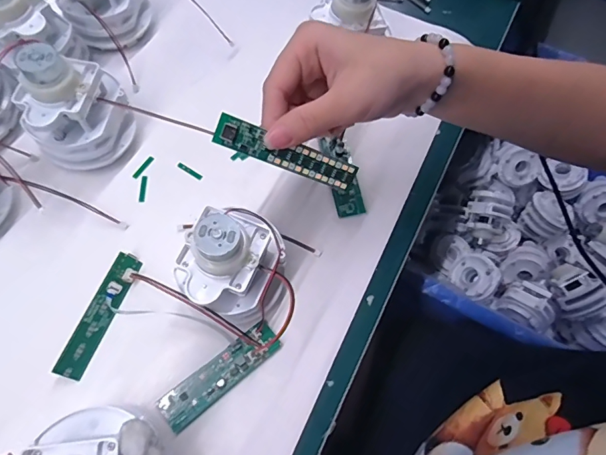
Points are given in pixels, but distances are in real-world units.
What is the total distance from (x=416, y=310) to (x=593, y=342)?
0.310 metres

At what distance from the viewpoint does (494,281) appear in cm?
61.8

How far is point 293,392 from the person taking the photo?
27.3 centimetres

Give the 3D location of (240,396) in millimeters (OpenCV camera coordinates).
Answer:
(-40, 107, 266)

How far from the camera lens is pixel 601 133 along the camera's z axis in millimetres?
293

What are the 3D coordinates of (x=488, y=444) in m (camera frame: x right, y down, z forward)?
(0.146, 0.171, 0.333)

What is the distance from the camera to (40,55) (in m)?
0.253

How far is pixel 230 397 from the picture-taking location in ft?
0.869

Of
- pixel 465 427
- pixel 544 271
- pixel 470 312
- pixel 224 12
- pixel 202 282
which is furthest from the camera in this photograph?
pixel 544 271

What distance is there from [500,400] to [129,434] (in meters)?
0.304

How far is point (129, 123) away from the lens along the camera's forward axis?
0.325 metres

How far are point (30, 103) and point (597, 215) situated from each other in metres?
0.796

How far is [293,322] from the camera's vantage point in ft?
0.948

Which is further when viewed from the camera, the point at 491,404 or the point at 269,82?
the point at 491,404

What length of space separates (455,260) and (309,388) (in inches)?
18.50

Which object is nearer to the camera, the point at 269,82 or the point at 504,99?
the point at 269,82

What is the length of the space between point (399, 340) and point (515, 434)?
187mm

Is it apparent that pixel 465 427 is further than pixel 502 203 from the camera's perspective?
No

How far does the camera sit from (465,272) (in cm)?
63.6

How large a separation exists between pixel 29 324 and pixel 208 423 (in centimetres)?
13.9

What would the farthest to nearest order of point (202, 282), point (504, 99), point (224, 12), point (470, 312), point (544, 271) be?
point (544, 271) > point (470, 312) > point (224, 12) > point (504, 99) > point (202, 282)

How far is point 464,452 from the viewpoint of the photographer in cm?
33.8

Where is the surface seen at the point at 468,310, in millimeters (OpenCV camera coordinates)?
(193, 96, 490)
